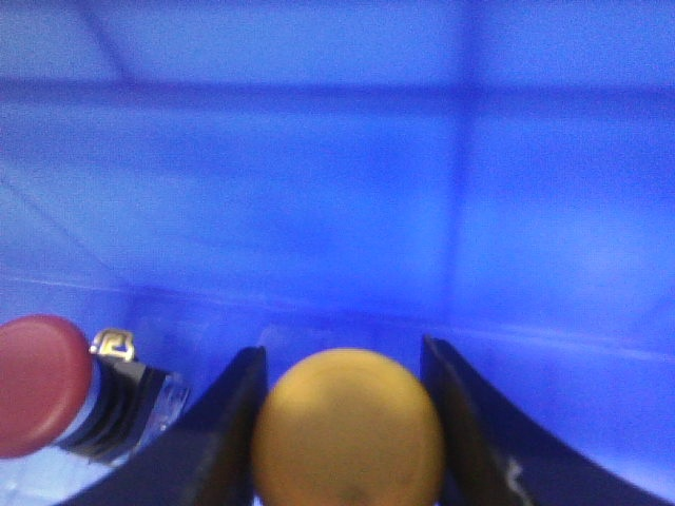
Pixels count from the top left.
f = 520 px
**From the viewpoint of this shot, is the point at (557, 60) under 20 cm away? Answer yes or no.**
yes

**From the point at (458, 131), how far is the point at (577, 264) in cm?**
6.5 cm

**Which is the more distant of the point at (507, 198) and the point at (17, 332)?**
the point at (17, 332)

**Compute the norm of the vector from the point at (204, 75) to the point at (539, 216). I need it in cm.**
8.9 cm

